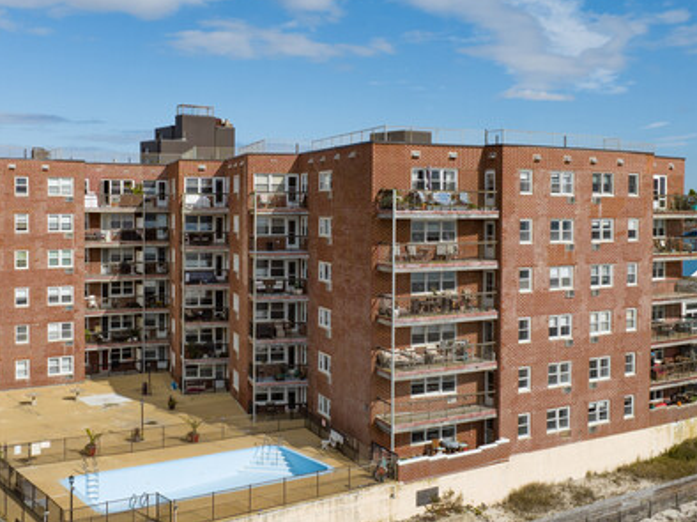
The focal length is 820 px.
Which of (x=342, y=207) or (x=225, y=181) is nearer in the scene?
(x=342, y=207)

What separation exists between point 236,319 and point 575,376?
2140cm

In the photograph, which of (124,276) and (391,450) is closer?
(391,450)

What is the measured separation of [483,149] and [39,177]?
2904cm

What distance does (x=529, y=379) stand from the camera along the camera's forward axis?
4343 centimetres

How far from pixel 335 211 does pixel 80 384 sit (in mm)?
23228

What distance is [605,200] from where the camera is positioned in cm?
4634

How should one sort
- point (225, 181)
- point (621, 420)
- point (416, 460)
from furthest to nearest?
1. point (225, 181)
2. point (621, 420)
3. point (416, 460)

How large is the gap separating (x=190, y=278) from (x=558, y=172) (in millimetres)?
25197

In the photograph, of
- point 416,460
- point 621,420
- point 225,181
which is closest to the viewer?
point 416,460

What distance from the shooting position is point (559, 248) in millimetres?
44281

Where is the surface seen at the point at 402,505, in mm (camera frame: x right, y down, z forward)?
(2469, 11209, 37537)

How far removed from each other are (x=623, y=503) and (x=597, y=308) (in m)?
10.7

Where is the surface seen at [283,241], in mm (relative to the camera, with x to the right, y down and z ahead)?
(-3924, -1158, 49770)

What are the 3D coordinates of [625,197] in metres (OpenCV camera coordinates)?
(15.25, -3.47, 47.18)

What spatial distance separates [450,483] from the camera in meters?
39.2

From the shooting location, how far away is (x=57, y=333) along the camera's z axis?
54.6 m

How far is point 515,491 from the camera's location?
42.2 meters

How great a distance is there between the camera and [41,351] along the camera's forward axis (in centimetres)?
5396

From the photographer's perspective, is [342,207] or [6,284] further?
[6,284]

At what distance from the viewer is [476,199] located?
42.9 meters

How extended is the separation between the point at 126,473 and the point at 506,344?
65.3 feet

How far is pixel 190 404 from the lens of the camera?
51.5m
